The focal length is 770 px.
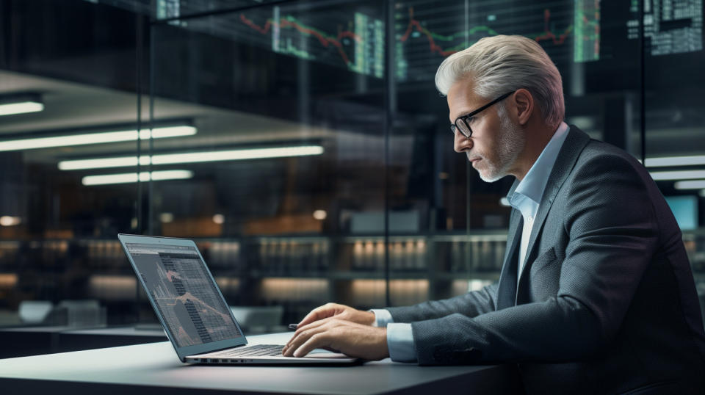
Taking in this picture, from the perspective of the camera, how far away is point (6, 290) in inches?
216

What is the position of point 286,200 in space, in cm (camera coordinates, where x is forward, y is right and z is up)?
(847, -73, -4)

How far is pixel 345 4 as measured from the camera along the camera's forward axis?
481 centimetres

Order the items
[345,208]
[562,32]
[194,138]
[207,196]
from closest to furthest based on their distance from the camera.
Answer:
1. [562,32]
2. [194,138]
3. [207,196]
4. [345,208]

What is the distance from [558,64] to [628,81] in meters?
0.33

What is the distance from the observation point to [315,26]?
4656 millimetres

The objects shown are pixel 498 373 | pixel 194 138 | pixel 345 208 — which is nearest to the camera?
pixel 498 373

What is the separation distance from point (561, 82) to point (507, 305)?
0.45 metres

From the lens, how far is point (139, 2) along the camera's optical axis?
156 inches

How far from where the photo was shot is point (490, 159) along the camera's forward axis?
4.90 ft

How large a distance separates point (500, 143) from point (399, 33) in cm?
290

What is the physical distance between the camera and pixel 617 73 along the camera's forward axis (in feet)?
10.5

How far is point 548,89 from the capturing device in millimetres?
1449

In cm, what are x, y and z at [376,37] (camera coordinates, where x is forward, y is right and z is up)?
(500, 15, 104)

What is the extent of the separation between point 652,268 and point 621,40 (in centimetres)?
214

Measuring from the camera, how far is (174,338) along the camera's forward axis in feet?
3.93

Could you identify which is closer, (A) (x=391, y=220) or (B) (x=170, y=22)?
(B) (x=170, y=22)

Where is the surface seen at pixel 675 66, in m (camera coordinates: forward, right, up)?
(3.21, 1.35, 0.55)

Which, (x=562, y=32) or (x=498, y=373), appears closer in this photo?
(x=498, y=373)

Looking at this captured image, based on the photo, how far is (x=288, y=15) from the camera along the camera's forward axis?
15.3 feet

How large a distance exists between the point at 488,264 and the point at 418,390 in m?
3.97

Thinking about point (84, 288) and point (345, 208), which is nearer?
point (84, 288)

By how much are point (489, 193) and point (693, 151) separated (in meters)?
1.08
